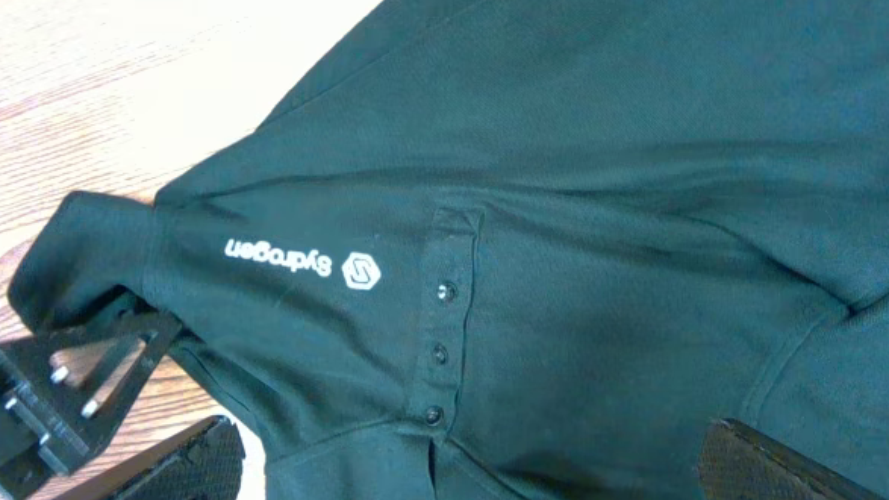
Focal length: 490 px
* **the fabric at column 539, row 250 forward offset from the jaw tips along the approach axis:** 18 centimeters.
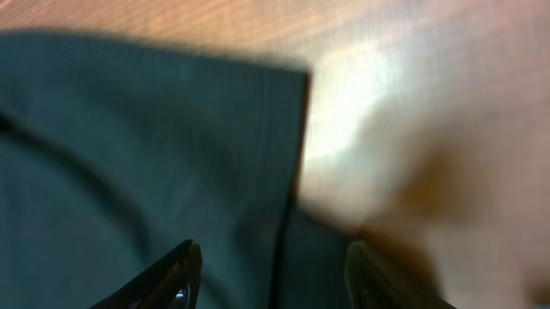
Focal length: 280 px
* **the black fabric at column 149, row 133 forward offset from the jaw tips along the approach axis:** 10 centimeters.
